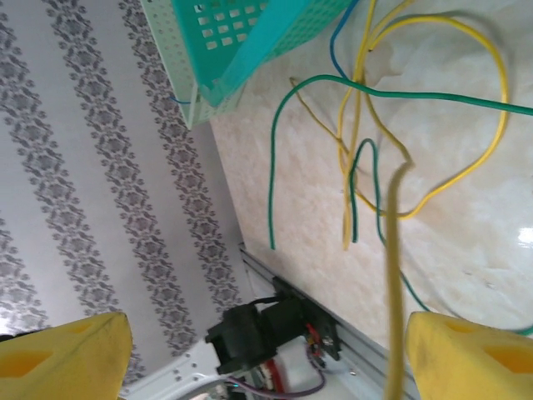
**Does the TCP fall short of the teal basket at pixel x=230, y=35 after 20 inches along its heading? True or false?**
False.

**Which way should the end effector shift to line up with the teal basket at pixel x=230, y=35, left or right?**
Left.

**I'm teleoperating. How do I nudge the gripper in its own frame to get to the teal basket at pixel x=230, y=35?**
1.2 inches to the left, 3.2 inches up, 9.7 inches forward.

